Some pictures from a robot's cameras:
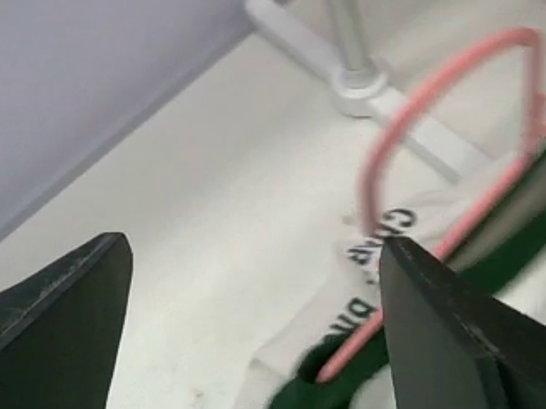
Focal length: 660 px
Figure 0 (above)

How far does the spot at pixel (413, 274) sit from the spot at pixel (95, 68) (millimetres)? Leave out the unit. 610
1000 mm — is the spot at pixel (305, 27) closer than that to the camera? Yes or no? yes
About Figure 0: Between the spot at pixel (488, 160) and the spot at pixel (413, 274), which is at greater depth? spot at pixel (488, 160)
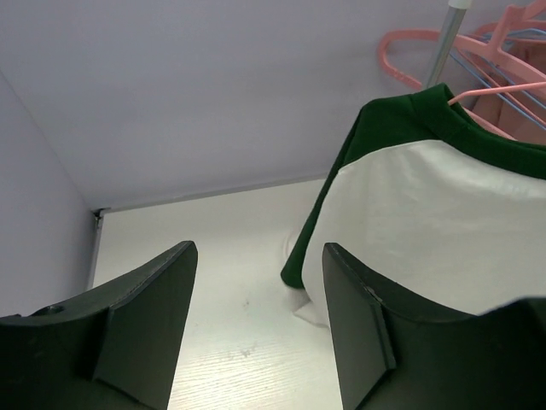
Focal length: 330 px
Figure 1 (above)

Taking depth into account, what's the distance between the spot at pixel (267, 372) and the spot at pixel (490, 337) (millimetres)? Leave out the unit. 543
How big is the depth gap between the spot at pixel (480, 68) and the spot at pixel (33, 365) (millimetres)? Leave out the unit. 630
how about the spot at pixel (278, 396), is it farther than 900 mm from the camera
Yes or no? no
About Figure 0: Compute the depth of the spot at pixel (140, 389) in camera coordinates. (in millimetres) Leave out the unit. 557
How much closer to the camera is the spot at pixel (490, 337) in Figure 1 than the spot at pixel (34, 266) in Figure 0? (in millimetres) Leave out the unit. 621
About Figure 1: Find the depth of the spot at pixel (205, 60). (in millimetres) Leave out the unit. 578
